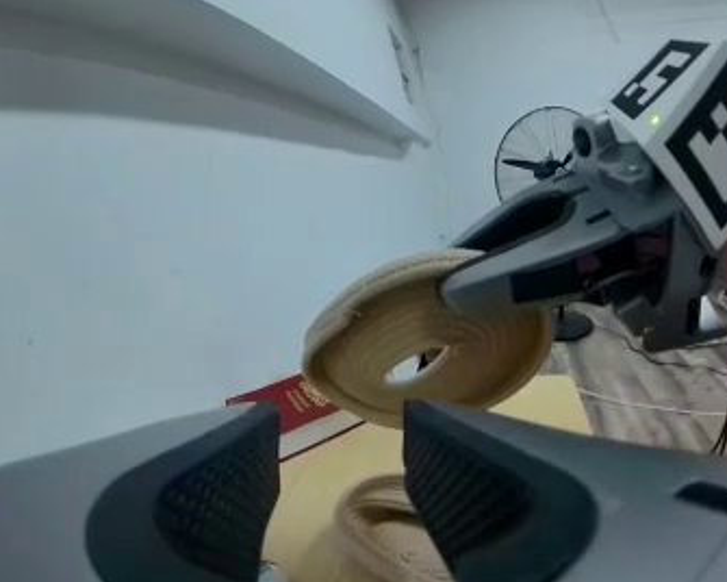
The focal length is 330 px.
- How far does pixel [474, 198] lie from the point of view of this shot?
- ~268.5 cm
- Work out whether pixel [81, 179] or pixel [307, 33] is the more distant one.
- pixel [307, 33]
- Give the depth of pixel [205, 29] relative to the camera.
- ~45.3 cm
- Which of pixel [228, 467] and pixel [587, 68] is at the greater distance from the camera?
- pixel [587, 68]
